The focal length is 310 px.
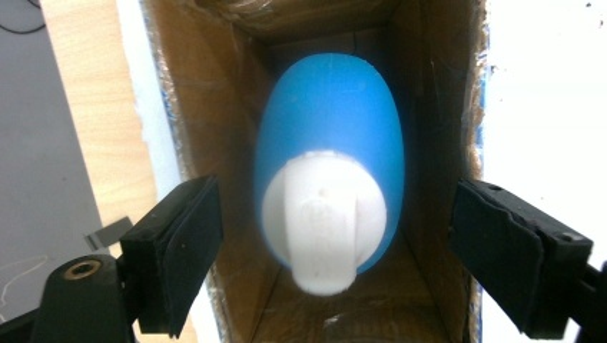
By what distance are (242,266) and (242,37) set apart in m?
0.127

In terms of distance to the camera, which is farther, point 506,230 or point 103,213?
point 103,213

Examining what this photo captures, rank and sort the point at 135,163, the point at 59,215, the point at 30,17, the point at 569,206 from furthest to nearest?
the point at 59,215
the point at 30,17
the point at 135,163
the point at 569,206

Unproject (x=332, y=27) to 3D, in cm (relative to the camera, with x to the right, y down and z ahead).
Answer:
(2.1, -10.2, 21.9)

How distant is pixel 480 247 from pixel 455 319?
0.057 m

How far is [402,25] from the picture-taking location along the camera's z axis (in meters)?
0.173

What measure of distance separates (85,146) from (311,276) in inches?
13.05

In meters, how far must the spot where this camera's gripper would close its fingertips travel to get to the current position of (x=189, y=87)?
0.066

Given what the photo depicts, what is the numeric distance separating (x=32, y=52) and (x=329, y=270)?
4.263ft

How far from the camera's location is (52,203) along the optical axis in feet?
3.493

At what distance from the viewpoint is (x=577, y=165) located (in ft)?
0.821

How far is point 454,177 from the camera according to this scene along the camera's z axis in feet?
0.330

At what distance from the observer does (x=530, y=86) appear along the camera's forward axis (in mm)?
242

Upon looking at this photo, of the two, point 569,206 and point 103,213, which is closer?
point 569,206

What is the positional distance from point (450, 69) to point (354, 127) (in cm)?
4.7

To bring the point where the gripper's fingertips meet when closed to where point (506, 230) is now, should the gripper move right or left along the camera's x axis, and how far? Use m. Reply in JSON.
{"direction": "right", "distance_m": 0.036}

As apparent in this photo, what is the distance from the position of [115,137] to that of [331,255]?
0.307 m

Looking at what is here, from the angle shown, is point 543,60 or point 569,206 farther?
point 569,206

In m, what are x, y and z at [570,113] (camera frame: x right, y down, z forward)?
(0.210, -0.046, 0.243)

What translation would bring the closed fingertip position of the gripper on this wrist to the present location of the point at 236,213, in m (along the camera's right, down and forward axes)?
(-0.041, 0.012, 0.032)

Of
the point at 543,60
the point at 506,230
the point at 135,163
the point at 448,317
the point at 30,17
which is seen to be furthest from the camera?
the point at 30,17

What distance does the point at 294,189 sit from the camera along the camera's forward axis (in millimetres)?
75

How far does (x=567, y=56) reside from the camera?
23.5 cm

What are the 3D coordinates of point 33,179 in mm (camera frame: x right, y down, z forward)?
(-924, 25, 1054)

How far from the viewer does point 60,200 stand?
1.058m

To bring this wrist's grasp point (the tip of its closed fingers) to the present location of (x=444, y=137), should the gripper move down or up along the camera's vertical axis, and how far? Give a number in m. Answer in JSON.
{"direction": "up", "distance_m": 0.021}

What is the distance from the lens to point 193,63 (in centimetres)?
12.2
